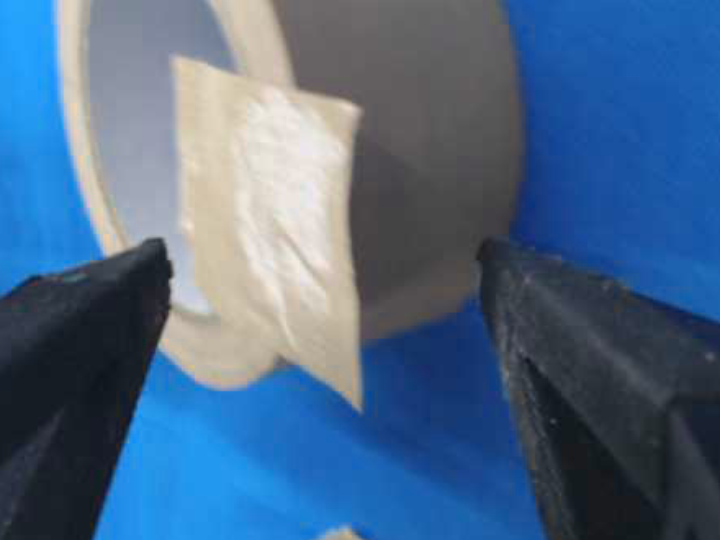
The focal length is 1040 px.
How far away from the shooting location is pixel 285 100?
0.152 m

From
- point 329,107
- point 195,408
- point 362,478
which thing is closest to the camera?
point 329,107

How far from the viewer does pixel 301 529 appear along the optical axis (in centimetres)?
28.3

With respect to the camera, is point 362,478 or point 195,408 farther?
point 195,408

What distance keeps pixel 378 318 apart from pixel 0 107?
26.4cm

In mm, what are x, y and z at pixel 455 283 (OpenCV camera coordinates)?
(18, 3, 195)

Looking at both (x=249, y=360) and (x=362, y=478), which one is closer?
(x=249, y=360)

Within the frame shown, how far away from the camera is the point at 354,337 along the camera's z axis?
0.154 meters

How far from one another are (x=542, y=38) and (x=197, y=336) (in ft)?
0.282

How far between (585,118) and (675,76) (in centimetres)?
1.9

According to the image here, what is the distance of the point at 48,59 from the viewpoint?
34.5cm

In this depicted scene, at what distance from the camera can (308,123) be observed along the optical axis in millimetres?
149

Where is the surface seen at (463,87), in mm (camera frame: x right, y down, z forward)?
(17, -31, 175)

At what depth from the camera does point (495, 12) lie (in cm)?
17.9

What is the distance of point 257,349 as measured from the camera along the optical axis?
0.602 feet

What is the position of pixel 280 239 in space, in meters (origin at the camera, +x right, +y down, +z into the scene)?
(-0.012, -0.005, 0.163)

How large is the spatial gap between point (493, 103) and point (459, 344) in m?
0.053

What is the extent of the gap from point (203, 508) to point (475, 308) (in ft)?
0.551

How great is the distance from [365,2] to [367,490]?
129 millimetres

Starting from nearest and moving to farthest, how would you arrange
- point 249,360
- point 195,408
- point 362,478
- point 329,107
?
point 329,107
point 249,360
point 362,478
point 195,408

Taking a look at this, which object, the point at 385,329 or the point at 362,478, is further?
the point at 362,478

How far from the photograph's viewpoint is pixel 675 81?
6.18 inches

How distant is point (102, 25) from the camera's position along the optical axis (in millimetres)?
218
